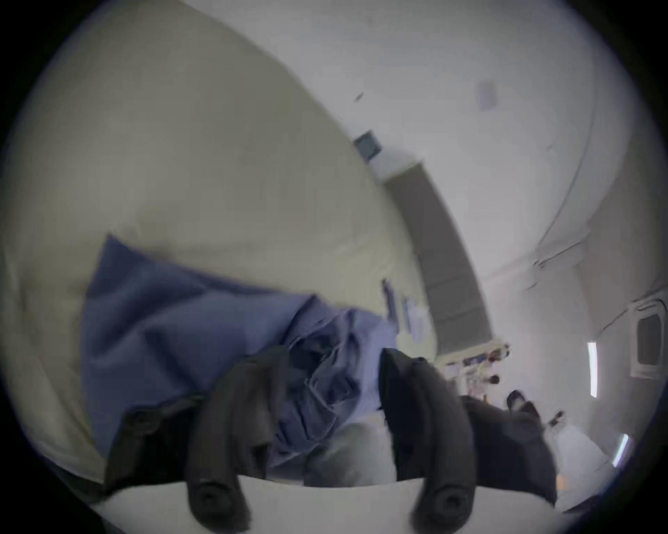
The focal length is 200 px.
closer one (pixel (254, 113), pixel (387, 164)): pixel (254, 113)
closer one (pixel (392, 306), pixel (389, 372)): pixel (389, 372)
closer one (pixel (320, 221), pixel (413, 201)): pixel (320, 221)
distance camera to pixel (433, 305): 82.6 centimeters
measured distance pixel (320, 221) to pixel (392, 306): 32.4 centimeters
